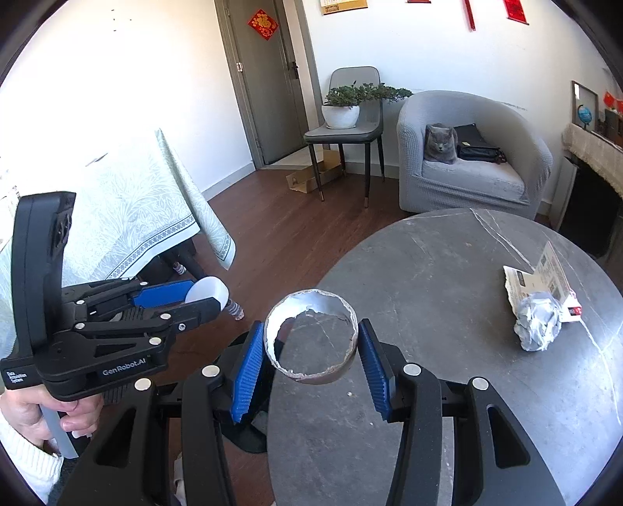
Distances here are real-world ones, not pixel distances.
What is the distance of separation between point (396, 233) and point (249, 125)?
7.288 ft

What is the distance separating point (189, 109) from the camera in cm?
145.2

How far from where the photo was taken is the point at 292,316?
13.1 centimetres

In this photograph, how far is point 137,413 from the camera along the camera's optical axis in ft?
0.152

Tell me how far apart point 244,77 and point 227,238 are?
6.596 feet

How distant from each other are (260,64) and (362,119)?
1423mm

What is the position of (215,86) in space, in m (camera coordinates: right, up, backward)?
(-0.830, 1.521, -1.534)

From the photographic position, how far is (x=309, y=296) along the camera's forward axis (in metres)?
0.128

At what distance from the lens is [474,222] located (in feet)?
0.886

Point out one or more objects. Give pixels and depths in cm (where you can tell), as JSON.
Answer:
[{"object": "door", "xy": [268, 77], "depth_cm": 186.1}, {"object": "printed paper packet", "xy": [545, 272]}, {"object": "short cardboard ring", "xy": [311, 338]}, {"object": "round grey table", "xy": [447, 311], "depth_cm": 18.6}, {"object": "crumpled foil ball", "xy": [540, 321]}]

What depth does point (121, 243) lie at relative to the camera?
16.26 inches

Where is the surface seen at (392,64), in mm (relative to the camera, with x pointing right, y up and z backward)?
(500, 1214, -1027)

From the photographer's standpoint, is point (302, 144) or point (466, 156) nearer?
point (466, 156)

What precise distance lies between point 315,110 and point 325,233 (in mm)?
2108

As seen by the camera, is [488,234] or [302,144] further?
[302,144]

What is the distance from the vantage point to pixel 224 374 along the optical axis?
0.243ft

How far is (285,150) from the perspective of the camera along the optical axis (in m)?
2.420

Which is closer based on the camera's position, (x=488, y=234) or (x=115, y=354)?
(x=115, y=354)
